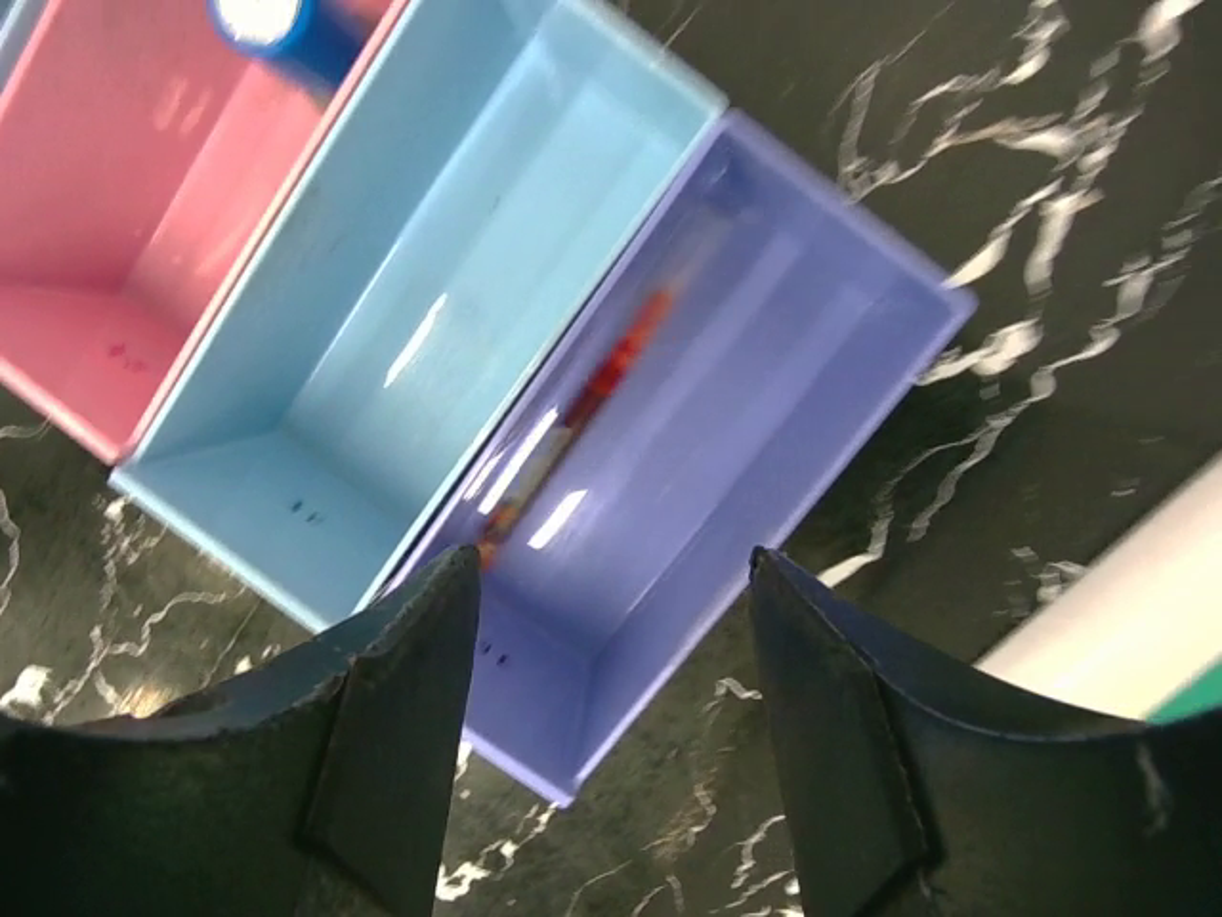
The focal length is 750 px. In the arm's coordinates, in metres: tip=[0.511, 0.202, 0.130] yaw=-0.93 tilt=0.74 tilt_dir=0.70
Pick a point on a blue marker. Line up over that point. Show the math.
Blue marker: pixel (312, 39)
Going straight down, the gripper lands at: (631, 482)
Error right in the image ~ -0.076 m
Error up in the image ~ 0.122 m
Image right, in the arm's axes = (cos(yaw), sin(yaw)) = (cos(-0.93), sin(-0.93)) = (0.598, -0.802)
Image up, in the arm's axes = (-sin(yaw), cos(yaw)) = (0.802, 0.598)
Move = error right * image right + error up * image up = -0.076 * (0.598, -0.802) + 0.122 * (0.802, 0.598) = (0.052, 0.134) m
New position = tip + move = (0.511, 0.202) + (0.052, 0.134) = (0.563, 0.336) m
Length of the move = sqrt(0.052**2 + 0.134**2) = 0.144 m
Lined up before moving (within 0.02 m)? 0.144 >= 0.02, so no
